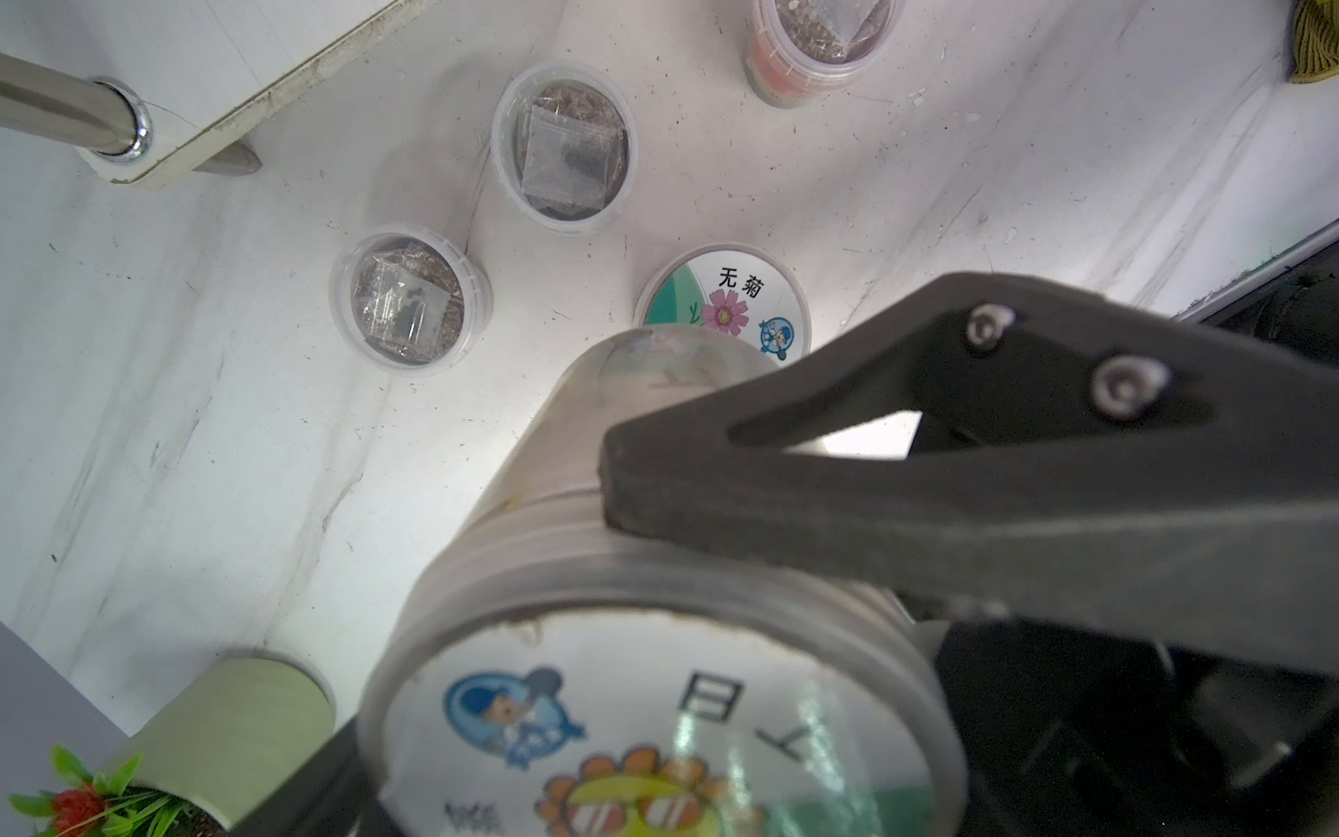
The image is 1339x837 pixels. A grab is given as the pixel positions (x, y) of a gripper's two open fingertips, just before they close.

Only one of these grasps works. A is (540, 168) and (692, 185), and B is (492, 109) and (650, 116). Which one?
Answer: B

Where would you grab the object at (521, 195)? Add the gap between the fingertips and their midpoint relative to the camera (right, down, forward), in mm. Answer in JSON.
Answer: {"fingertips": [[498, 205], [650, 127]], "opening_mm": 89, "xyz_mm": [-45, -121, 248]}

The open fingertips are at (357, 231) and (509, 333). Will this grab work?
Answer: Yes

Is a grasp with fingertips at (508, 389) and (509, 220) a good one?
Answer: No

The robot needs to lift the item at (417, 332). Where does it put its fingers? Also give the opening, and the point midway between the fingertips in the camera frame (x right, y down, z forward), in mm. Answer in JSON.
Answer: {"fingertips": [[416, 209], [448, 386]], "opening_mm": 90, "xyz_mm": [-124, -57, 260]}

